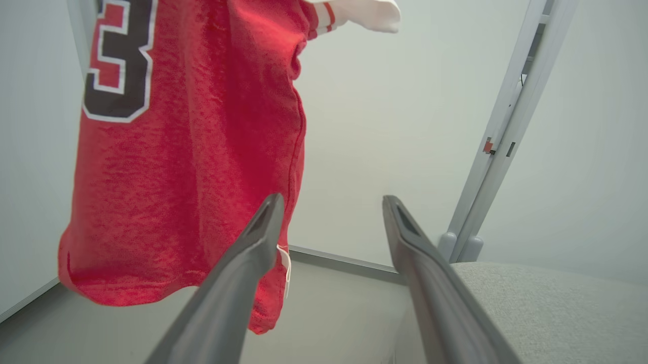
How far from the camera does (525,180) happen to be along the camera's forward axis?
554 millimetres

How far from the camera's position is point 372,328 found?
24.04 inches

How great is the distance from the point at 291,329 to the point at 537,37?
0.806 metres

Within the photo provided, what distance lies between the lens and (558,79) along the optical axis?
1.537 feet

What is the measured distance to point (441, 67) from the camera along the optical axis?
50.2cm

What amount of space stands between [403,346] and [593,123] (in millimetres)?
584

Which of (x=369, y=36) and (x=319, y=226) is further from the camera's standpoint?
(x=319, y=226)

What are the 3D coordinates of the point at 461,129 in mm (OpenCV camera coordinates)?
(305, -112, 542)

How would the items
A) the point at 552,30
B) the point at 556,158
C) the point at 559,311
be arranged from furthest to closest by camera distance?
the point at 556,158 → the point at 552,30 → the point at 559,311

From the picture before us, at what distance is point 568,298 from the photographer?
31.2 centimetres

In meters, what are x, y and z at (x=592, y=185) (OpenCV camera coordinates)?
(0.599, 0.012, 0.526)

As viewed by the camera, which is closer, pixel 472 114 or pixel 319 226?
pixel 472 114

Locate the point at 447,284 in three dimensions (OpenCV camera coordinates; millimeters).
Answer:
(34, 29, 67)

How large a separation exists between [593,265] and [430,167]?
494 millimetres

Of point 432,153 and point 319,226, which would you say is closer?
point 432,153

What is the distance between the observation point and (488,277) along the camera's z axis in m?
0.358

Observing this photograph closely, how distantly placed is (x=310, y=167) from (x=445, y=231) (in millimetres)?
388

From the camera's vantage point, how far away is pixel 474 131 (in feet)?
1.767

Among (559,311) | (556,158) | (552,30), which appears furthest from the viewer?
(556,158)

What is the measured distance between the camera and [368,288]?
28.59 inches

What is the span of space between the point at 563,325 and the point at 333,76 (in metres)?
0.548

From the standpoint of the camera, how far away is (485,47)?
18.63 inches

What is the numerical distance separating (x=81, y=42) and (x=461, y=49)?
78.7cm
